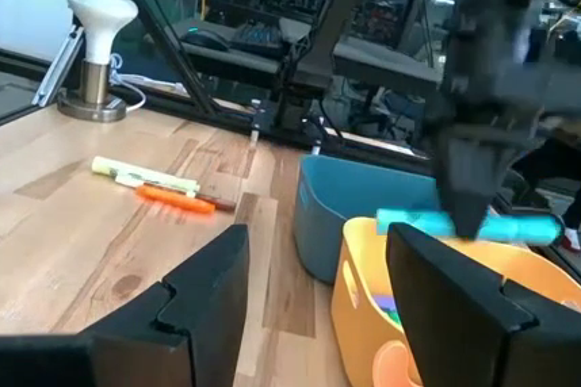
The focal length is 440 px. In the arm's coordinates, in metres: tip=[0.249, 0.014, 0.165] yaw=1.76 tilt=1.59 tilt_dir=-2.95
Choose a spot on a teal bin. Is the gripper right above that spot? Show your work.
Teal bin: at (347, 187)
Going straight down, the gripper lands: below the image
Gap right in the image ~ 0.103 m
Gap up in the image ~ 0.374 m
Image right, in the arm's axes = (cos(yaw), sin(yaw)) = (cos(1.76), sin(1.76)) = (-0.188, 0.982)
Image up, in the arm's axes = (-sin(yaw), cos(yaw)) = (-0.982, -0.188)
Move = gap right * image right + gap up * image up = 0.103 * (-0.188, 0.982) + 0.374 * (-0.982, -0.188) = (-0.387, 0.031) m
New position = tip + move = (0.249, 0.014) + (-0.387, 0.031) = (-0.138, 0.045) m
Length of the move = sqrt((-0.387)**2 + 0.031**2) = 0.388 m
Lined up (within 0.02 m)? 0.388 >= 0.02, so no
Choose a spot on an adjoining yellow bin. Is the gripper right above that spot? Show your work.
Adjoining yellow bin: at (364, 328)
Going straight down, the gripper lands: below the image
Gap right in the image ~ 0.079 m
Gap up in the image ~ 0.136 m
Image right, in the arm's axes = (cos(yaw), sin(yaw)) = (cos(1.76), sin(1.76)) = (-0.188, 0.982)
Image up, in the arm's axes = (-sin(yaw), cos(yaw)) = (-0.982, -0.188)
Move = gap right * image right + gap up * image up = 0.079 * (-0.188, 0.982) + 0.136 * (-0.982, -0.188) = (-0.148, 0.052) m
New position = tip + move = (0.249, 0.014) + (-0.148, 0.052) = (0.101, 0.066) m
Length of the move = sqrt((-0.148)**2 + 0.052**2) = 0.157 m
Lined up (within 0.02 m)? 0.157 >= 0.02, so no
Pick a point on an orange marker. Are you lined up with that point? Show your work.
Orange marker: at (175, 199)
Going straight down, the gripper lands: below the image
Gap right in the image ~ -0.083 m
Gap up in the image ~ 0.339 m
Image right, in the arm's axes = (cos(yaw), sin(yaw)) = (cos(1.76), sin(1.76)) = (-0.188, 0.982)
Image up, in the arm's axes = (-sin(yaw), cos(yaw)) = (-0.982, -0.188)
Move = gap right * image right + gap up * image up = -0.083 * (-0.188, 0.982) + 0.339 * (-0.982, -0.188) = (-0.317, -0.145) m
New position = tip + move = (0.249, 0.014) + (-0.317, -0.145) = (-0.068, -0.131) m
Length of the move = sqrt((-0.317)**2 + (-0.145)**2) = 0.349 m
Lined up (within 0.02 m)? 0.349 >= 0.02, so no
